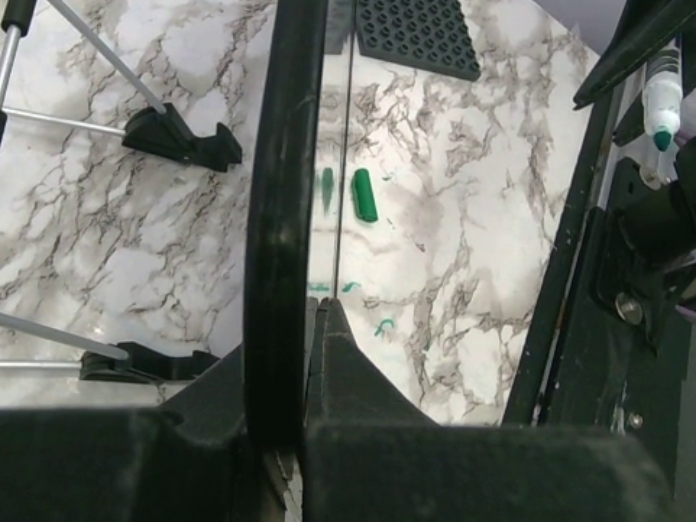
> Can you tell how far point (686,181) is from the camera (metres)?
0.474
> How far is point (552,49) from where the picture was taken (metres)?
0.641
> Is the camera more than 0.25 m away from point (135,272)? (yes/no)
yes
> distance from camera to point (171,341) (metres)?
0.320
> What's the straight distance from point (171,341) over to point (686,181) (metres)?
0.426
